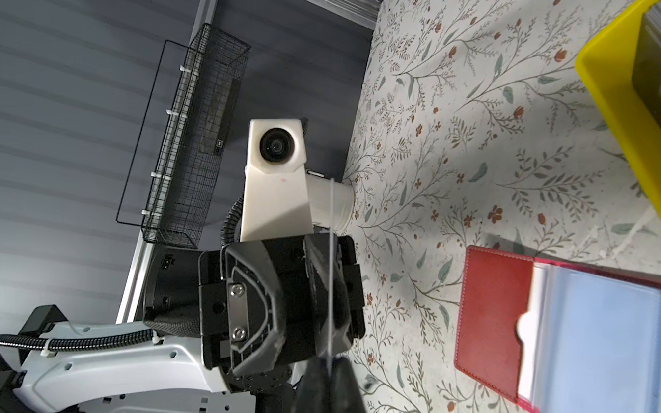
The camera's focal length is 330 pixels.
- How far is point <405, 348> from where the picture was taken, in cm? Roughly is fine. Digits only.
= 40
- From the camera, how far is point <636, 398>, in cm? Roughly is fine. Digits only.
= 19
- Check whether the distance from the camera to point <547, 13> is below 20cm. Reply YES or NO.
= NO
